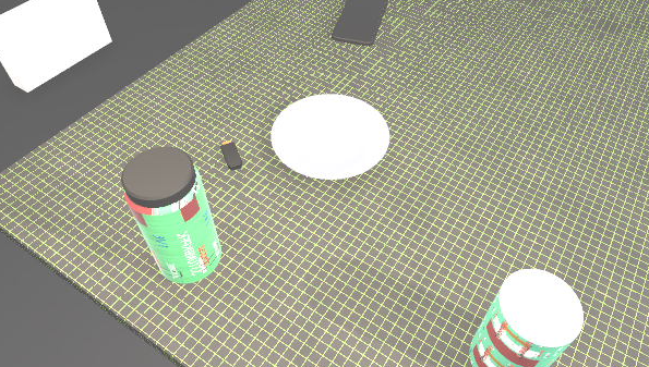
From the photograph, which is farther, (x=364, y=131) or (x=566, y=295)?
(x=364, y=131)

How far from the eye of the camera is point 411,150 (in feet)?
2.184

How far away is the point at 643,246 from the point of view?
0.572 m

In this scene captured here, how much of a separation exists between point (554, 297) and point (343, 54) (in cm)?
51.2

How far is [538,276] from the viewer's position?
415 millimetres

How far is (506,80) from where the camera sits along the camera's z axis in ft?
2.479

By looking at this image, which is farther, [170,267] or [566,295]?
[170,267]

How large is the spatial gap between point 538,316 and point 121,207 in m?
0.464

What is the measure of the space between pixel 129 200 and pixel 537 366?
1.215 feet

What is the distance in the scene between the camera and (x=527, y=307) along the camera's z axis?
0.398m

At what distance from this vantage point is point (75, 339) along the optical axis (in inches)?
47.50

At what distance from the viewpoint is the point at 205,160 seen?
2.153ft

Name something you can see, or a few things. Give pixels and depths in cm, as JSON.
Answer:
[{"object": "can", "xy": [525, 330], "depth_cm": 38.7}, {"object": "plug", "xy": [231, 155], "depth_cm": 64.9}, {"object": "phone", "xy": [360, 19], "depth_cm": 84.0}, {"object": "plate", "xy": [329, 136], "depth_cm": 67.6}]

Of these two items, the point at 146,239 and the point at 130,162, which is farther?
the point at 146,239

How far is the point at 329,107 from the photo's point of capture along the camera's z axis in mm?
703

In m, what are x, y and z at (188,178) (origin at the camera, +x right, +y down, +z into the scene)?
(-0.117, -0.006, 0.447)

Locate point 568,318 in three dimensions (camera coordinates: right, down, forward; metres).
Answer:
(0.190, 0.105, 0.392)

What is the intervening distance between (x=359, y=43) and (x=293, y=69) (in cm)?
11.9
